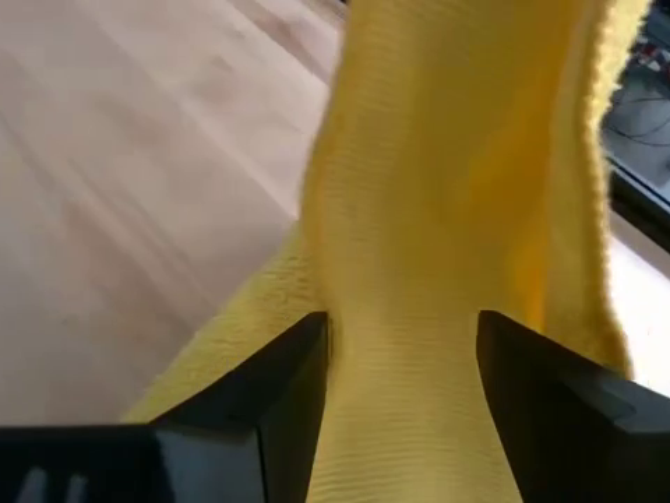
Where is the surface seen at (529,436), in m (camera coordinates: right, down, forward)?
(0.034, 0.033, 0.077)

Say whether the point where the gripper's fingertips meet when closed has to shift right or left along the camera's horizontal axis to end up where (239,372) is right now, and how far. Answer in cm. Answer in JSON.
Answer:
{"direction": "left", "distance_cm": 3.3}

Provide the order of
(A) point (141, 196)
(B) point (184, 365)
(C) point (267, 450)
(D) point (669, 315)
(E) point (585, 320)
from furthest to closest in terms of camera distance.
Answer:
(D) point (669, 315), (A) point (141, 196), (B) point (184, 365), (E) point (585, 320), (C) point (267, 450)

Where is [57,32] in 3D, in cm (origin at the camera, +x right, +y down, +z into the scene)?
(-11.9, -9.4, 20.2)

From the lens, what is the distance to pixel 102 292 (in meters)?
0.136

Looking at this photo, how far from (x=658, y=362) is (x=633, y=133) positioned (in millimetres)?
3060

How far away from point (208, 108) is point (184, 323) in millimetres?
105

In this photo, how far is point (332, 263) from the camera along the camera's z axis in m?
0.139

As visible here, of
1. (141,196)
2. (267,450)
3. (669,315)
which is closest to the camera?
(267,450)

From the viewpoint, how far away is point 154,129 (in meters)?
0.183

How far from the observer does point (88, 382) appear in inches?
4.70

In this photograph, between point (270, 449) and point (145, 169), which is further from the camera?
point (145, 169)

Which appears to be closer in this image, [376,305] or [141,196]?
[376,305]

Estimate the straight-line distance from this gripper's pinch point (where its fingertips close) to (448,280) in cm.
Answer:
4.0

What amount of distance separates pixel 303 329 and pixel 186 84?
15.6cm

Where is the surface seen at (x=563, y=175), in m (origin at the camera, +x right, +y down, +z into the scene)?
(0.058, -0.019, 0.111)

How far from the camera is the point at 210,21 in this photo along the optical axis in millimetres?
244

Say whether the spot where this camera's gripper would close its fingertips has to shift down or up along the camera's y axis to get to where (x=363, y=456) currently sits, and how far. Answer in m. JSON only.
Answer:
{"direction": "down", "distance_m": 0.037}

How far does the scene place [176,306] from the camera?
0.140m

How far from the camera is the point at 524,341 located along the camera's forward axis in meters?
0.084

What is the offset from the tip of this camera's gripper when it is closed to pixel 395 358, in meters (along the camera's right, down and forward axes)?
(0.001, 0.014, 0.030)

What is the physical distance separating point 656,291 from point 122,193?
24.7 cm

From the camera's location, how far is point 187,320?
138mm

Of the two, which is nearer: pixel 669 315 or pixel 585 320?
pixel 585 320

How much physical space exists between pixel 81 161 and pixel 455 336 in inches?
5.54

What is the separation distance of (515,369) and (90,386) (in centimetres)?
10.4

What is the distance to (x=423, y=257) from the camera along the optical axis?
14.1 centimetres
